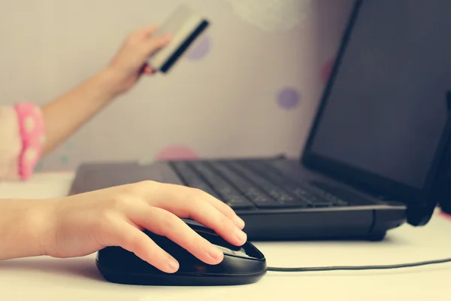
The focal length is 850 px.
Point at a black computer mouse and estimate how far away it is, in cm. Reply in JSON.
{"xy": [188, 263], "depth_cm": 53.5}
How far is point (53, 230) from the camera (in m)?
0.556
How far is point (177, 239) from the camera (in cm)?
52.9
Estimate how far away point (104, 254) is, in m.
0.543
